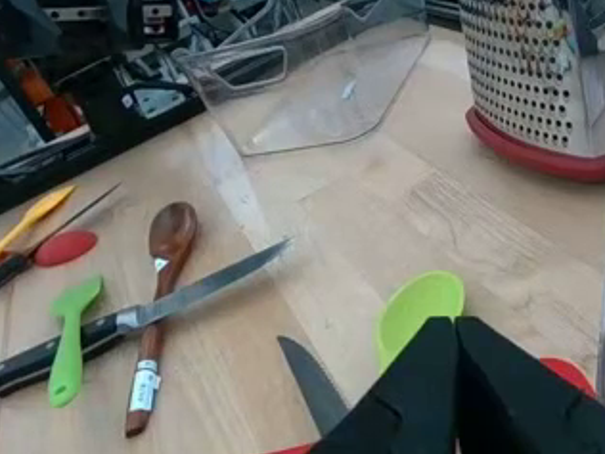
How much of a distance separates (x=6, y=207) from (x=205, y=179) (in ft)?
0.906

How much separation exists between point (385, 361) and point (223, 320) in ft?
0.441

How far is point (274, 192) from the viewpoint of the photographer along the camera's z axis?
514 millimetres

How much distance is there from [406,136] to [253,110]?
13.8 centimetres

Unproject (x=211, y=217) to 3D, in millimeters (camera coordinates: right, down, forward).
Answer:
(-72, -8, 523)

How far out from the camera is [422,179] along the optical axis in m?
0.441

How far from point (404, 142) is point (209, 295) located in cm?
19.6

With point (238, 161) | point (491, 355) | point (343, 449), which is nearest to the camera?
point (343, 449)

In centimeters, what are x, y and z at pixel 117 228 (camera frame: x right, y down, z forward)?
(-16.1, 0.2, 57.9)

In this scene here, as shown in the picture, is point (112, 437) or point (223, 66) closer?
point (112, 437)

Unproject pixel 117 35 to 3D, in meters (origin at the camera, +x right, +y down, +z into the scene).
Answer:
(-0.148, -0.156, 0.533)

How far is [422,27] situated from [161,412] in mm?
467

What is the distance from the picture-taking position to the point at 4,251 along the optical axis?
0.612 m

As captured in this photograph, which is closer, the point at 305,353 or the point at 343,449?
the point at 343,449

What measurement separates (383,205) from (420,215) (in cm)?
3.5

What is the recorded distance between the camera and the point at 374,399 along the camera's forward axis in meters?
0.072

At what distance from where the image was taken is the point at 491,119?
0.412 m

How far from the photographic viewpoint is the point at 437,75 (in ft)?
1.894

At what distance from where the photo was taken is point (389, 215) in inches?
16.56

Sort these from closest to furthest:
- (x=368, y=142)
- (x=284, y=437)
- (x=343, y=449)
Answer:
1. (x=343, y=449)
2. (x=284, y=437)
3. (x=368, y=142)

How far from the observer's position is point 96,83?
2.336ft

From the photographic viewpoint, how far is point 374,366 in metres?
0.314

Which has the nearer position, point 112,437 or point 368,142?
point 112,437
